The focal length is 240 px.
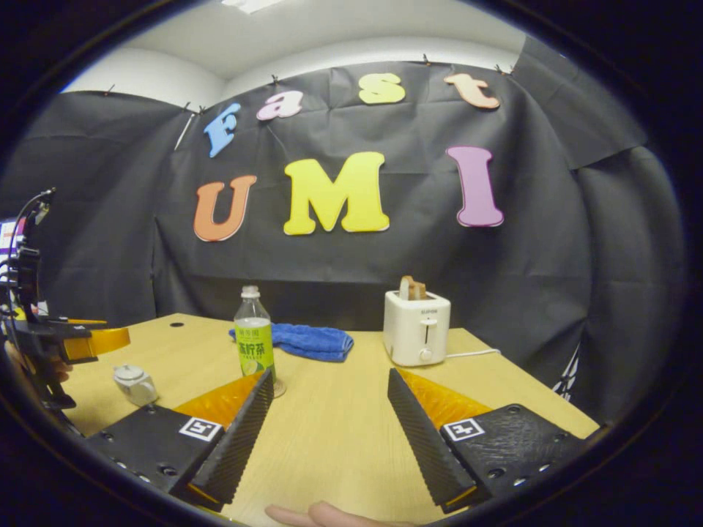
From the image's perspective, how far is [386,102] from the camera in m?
0.744

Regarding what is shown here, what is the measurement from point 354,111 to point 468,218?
658mm

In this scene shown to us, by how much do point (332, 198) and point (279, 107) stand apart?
0.690 metres

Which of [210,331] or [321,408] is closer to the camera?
[321,408]

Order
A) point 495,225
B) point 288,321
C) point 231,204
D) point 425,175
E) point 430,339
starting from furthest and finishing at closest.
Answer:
point 231,204 → point 288,321 → point 425,175 → point 495,225 → point 430,339

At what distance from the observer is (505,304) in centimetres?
58.3

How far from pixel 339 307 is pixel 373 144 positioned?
64.5 centimetres

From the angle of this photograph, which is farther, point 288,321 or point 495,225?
point 288,321

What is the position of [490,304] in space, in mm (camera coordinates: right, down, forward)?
(415, 132, 604)

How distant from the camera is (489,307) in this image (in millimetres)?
605

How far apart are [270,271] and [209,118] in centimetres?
123.4

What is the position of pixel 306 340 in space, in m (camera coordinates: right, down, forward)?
(-0.110, 0.218, 0.550)

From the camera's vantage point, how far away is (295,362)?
18.77 inches

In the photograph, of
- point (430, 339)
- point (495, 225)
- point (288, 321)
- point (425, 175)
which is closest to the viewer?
point (430, 339)

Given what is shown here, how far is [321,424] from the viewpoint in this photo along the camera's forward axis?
10.17 inches

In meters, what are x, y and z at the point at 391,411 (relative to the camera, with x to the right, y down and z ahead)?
(0.066, 0.255, 0.290)

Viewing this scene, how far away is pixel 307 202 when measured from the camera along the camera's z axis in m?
0.770

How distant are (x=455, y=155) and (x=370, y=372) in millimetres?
725

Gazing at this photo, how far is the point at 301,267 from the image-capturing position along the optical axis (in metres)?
0.751

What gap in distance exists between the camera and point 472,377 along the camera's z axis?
364 millimetres

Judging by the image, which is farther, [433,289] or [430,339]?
[433,289]

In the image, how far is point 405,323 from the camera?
0.449 m

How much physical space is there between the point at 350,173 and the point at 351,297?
0.459 meters
